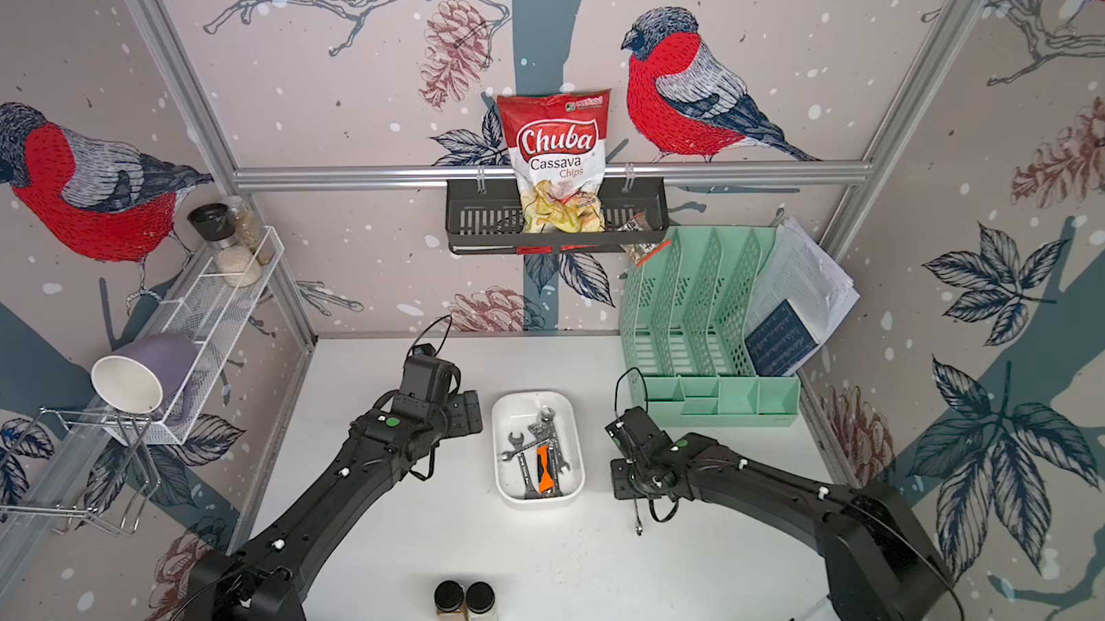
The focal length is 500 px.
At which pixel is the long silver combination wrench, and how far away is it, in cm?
(529, 494), 96.2 cm
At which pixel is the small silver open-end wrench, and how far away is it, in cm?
(510, 455), 100.5 cm
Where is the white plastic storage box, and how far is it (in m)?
(538, 440), 1.025 m
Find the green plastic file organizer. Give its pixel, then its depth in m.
(685, 362), 1.179 m
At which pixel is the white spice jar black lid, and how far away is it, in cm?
(481, 604), 73.2 cm
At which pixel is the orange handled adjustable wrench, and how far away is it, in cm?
(546, 482), 96.7 cm
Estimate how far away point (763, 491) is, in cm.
54.3
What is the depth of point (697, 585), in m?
0.85
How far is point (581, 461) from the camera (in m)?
0.93
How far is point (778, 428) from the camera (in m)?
1.07
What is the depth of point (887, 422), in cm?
94.5
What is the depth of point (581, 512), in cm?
94.0
